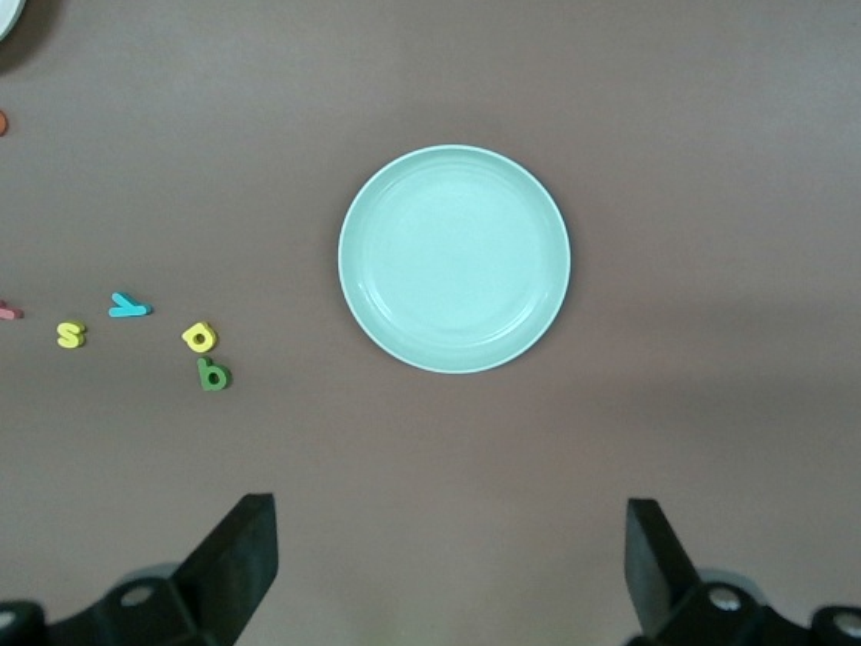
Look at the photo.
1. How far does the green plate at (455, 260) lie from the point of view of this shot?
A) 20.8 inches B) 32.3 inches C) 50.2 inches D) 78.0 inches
A)
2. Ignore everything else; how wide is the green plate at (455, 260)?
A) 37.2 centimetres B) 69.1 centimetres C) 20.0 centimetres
C)
